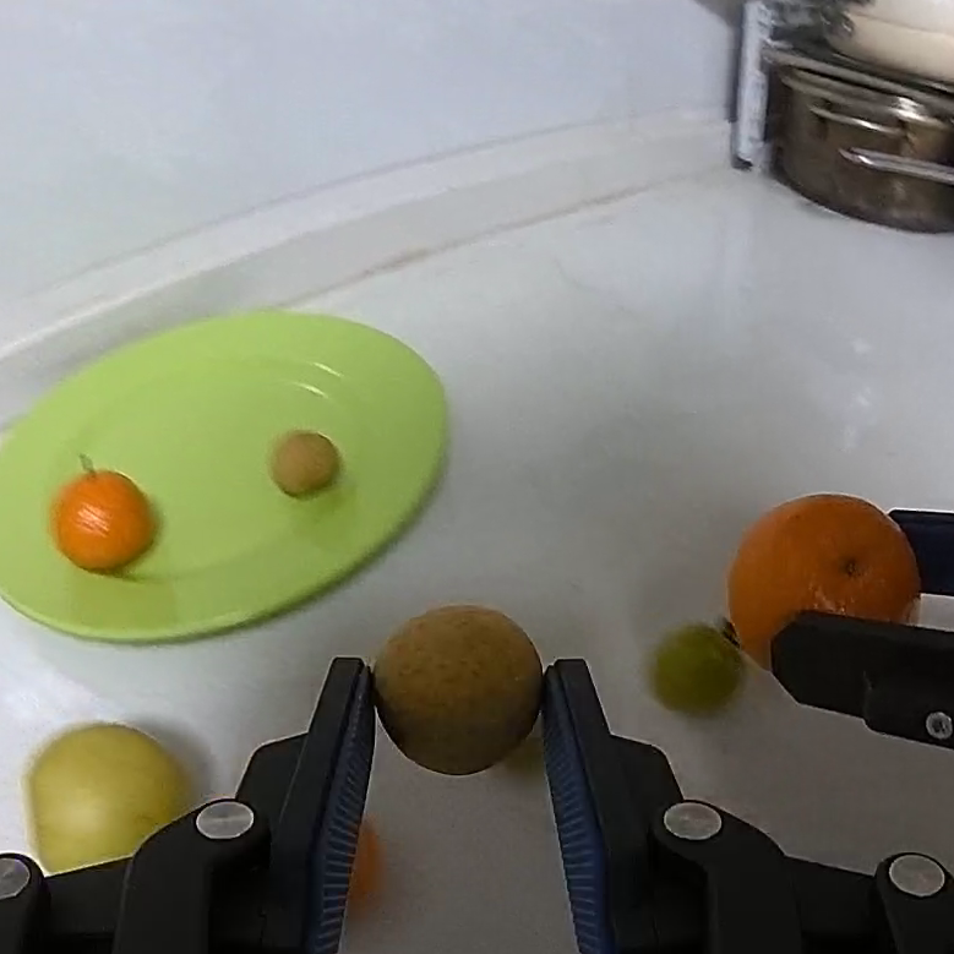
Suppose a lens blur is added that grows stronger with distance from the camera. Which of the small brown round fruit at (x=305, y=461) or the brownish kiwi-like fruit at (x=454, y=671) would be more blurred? the small brown round fruit
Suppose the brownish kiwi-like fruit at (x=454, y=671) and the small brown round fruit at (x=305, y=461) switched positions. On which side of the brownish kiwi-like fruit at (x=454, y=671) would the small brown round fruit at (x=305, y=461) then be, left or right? right
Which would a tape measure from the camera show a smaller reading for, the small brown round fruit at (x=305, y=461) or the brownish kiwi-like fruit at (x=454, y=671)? the brownish kiwi-like fruit
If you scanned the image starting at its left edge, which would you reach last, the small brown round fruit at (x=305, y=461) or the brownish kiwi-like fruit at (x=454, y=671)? the brownish kiwi-like fruit
